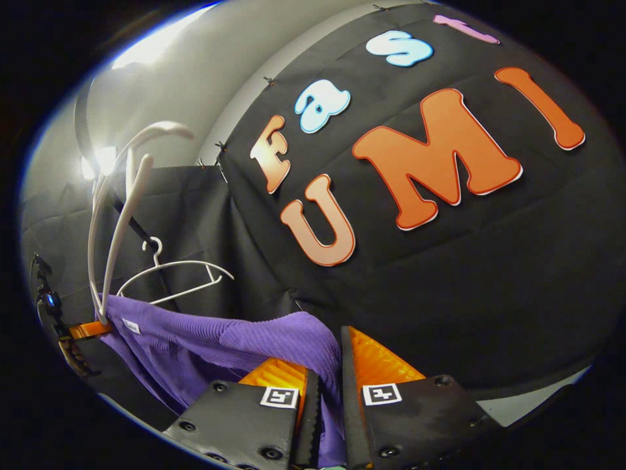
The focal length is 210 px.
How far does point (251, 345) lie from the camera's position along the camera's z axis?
107 millimetres

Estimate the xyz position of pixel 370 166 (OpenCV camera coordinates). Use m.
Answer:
(0.153, -0.214, 0.529)

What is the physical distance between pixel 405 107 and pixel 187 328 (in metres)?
0.637

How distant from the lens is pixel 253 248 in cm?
102.1

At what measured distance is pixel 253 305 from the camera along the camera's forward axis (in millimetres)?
913

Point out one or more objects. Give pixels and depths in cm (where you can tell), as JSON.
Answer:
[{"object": "garment", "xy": [220, 352], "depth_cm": 13.1}, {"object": "empty hanger", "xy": [175, 278]}]

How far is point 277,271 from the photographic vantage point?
96.6 cm

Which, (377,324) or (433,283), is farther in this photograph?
(377,324)

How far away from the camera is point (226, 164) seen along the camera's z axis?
3.862 ft

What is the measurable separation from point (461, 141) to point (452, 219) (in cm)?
21.5

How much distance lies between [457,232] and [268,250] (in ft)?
2.614

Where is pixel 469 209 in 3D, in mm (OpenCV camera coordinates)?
(354, -68, 376)

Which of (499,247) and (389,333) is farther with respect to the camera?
(389,333)

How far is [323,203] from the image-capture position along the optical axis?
660 millimetres

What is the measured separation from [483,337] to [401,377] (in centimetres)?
65.9

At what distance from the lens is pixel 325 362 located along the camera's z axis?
0.091 meters

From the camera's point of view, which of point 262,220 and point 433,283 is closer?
point 433,283

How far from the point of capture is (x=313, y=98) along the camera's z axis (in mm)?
625
